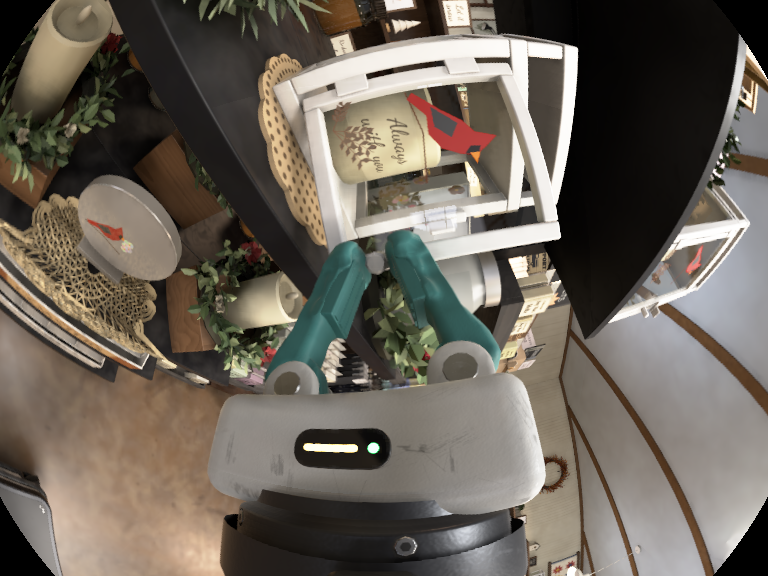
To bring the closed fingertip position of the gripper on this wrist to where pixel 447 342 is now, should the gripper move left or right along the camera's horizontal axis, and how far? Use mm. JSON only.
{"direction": "right", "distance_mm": 21}

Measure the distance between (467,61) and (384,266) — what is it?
0.12 metres

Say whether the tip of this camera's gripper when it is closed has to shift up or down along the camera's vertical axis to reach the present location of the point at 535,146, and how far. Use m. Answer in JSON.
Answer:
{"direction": "up", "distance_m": 0.058}

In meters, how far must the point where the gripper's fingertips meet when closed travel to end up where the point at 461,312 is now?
0.06

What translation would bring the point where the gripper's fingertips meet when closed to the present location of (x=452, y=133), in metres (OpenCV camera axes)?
(0.038, -0.063, -0.007)

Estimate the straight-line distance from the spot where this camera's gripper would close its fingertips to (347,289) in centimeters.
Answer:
2.9

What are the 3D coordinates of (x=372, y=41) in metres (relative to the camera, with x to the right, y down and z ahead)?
(-0.069, -1.490, 1.097)

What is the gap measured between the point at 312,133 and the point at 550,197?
130 millimetres

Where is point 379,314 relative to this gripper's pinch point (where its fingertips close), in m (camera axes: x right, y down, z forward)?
(-0.001, 0.039, 0.119)

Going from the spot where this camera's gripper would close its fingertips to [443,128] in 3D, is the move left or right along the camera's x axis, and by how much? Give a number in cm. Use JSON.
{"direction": "right", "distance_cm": 3.3}

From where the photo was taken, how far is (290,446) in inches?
1.70

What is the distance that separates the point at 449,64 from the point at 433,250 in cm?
10.6

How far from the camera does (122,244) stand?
0.614ft

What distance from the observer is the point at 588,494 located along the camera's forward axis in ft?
7.09

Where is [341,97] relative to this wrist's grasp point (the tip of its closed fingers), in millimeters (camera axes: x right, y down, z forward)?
(-20, -89, -6)

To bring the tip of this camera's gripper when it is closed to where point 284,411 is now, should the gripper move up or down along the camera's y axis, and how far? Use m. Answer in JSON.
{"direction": "down", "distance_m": 0.042}

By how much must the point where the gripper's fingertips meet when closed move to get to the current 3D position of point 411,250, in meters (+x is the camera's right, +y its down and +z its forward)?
(0.014, 0.000, -0.019)

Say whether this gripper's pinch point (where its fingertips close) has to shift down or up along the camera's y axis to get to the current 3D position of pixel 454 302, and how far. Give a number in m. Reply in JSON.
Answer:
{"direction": "down", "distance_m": 0.020}

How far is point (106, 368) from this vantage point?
1.661 ft

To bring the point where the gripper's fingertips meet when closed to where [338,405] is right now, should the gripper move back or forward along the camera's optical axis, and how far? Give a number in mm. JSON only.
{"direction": "back", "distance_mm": 74}
